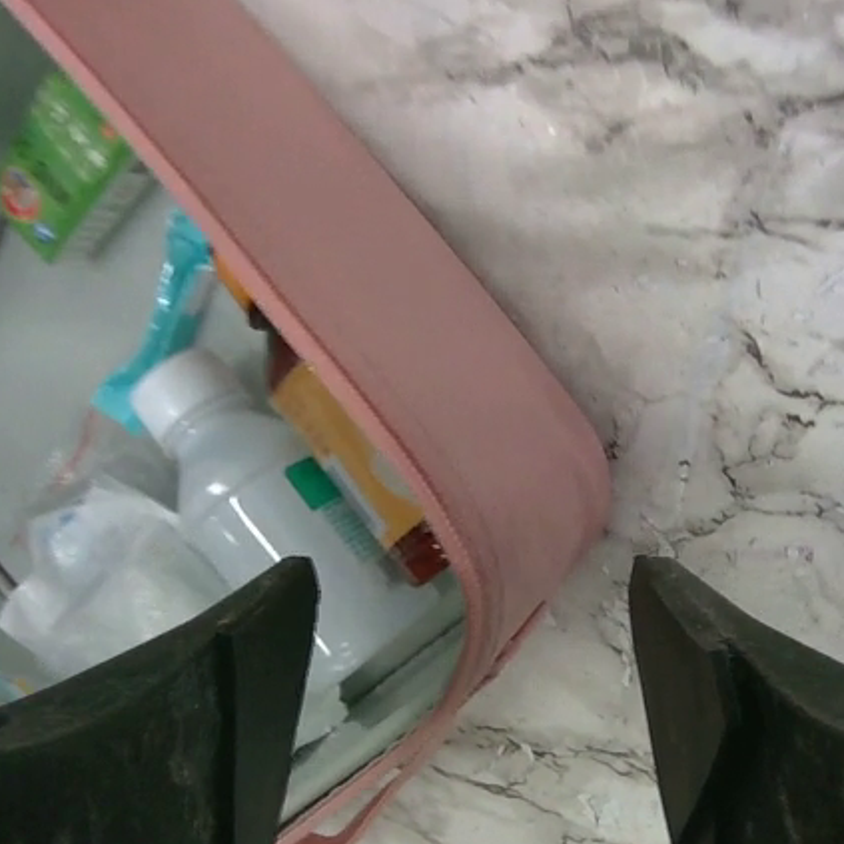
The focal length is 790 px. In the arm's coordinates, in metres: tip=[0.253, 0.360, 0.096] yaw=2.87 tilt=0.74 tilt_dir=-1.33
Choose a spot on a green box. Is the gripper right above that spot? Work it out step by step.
Green box: at (72, 180)
Going straight down, the gripper lands at: (472, 570)
Gap right in the picture: about -0.146 m
Gap up in the picture: about 0.081 m
Picture right, in the arm's axes = (cos(yaw), sin(yaw)) = (cos(2.87), sin(2.87)) = (-0.963, 0.268)
Picture up, in the arm's axes = (-sin(yaw), cos(yaw)) = (-0.268, -0.963)
Move = gap right * picture right + gap up * picture up = -0.146 * (-0.963, 0.268) + 0.081 * (-0.268, -0.963) = (0.119, -0.117) m
New position = tip + move = (0.253, 0.360) + (0.119, -0.117) = (0.372, 0.243) m
Length of the move = sqrt(0.119^2 + (-0.117)^2) = 0.167 m
Lined up (within 0.02 m)? 0.167 >= 0.02, so no
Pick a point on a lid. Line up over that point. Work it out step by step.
Lid: at (192, 380)
Going straight down, the gripper lands at: (472, 570)
Gap right in the picture: about -0.104 m
Gap up in the picture: about 0.026 m
Picture right, in the arm's axes = (cos(yaw), sin(yaw)) = (cos(2.87), sin(2.87)) = (-0.963, 0.268)
Picture up, in the arm's axes = (-sin(yaw), cos(yaw)) = (-0.268, -0.963)
Move = gap right * picture right + gap up * picture up = -0.104 * (-0.963, 0.268) + 0.026 * (-0.268, -0.963) = (0.093, -0.053) m
New position = tip + move = (0.253, 0.360) + (0.093, -0.053) = (0.346, 0.307) m
Length of the move = sqrt(0.093^2 + (-0.053)^2) = 0.107 m
Lined up before moving (within 0.02 m)? 0.107 >= 0.02, so no
